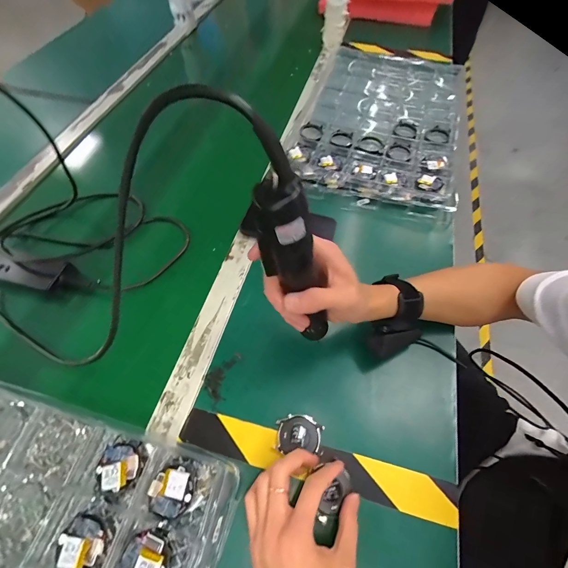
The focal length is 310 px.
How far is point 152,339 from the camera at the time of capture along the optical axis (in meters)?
0.596

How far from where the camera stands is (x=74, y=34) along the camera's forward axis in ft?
3.266

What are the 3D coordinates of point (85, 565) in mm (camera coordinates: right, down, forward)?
(-173, 244, 271)

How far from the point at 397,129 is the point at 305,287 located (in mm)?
485

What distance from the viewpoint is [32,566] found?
0.276 metres

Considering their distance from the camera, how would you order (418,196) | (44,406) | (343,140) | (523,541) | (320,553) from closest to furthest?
(320,553), (44,406), (523,541), (418,196), (343,140)

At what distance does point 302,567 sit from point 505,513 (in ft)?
1.021

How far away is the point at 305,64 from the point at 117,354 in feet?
2.705

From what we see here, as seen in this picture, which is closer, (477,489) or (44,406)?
(44,406)

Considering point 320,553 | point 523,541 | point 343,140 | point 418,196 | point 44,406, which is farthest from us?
point 343,140

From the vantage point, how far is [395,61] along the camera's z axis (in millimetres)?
724

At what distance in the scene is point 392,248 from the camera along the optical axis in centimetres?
58.4

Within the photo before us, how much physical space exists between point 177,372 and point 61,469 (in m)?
0.140

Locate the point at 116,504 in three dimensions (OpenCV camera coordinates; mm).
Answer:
(-159, 210, 297)

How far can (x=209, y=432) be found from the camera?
35.7 centimetres

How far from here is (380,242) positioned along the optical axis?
579 millimetres

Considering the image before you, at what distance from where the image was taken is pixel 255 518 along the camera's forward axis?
11.45 inches

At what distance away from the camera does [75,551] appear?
0.902 feet

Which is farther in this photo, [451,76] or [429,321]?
[451,76]

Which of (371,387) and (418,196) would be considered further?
(418,196)

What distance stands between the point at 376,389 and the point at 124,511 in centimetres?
33.3

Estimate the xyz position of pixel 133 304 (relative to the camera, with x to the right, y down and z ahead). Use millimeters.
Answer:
(-279, 39, 578)

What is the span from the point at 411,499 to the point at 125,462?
294 millimetres
